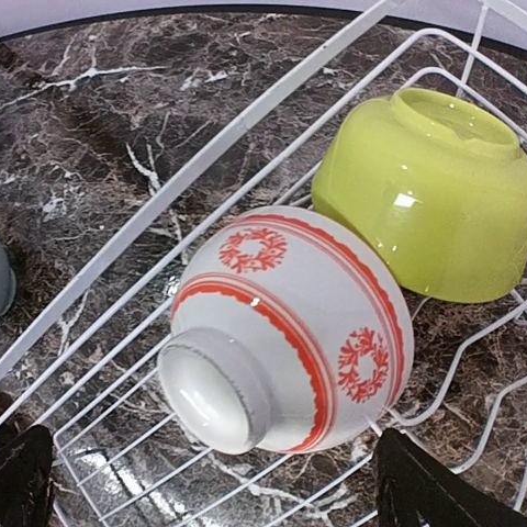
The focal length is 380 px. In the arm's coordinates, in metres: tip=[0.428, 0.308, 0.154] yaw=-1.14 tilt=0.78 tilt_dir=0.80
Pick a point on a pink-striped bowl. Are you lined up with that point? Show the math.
Pink-striped bowl: at (294, 329)
Spot straight below the gripper: (239, 439)
Offset right in the image ≈ 0.020 m
Offset up in the image ≈ 0.036 m
Image right, in the arm's axes = (cos(yaw), sin(yaw)) = (cos(-1.14), sin(-1.14)) = (0.418, -0.909)
Image up, in the arm's axes = (-sin(yaw), cos(yaw)) = (0.909, 0.418)
Move = offset right * image right + offset up * image up = 0.020 * (0.418, -0.909) + 0.036 * (0.909, 0.418) = (0.041, -0.003) m
Target = tip + move = (0.428, 0.308) + (0.041, -0.003) = (0.469, 0.305) m
Distance to move = sqrt(0.041^2 + (-0.003)^2) = 0.041 m
Lined up (within 0.02 m)? 0.041 >= 0.02, so no
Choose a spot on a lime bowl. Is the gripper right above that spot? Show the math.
Lime bowl: at (433, 193)
Spot straight below the gripper: (239, 439)
Offset right in the image ≈ 0.073 m
Offset up in the image ≈ 0.080 m
Image right, in the arm's axes = (cos(yaw), sin(yaw)) = (cos(-1.14), sin(-1.14)) = (0.418, -0.909)
Image up, in the arm's axes = (-sin(yaw), cos(yaw)) = (0.909, 0.418)
Move = offset right * image right + offset up * image up = 0.073 * (0.418, -0.909) + 0.080 * (0.909, 0.418) = (0.103, -0.033) m
Target = tip + move = (0.428, 0.308) + (0.103, -0.033) = (0.531, 0.275) m
Distance to move = sqrt(0.103^2 + (-0.033)^2) = 0.108 m
Lined up (within 0.02 m)? 0.108 >= 0.02, so no
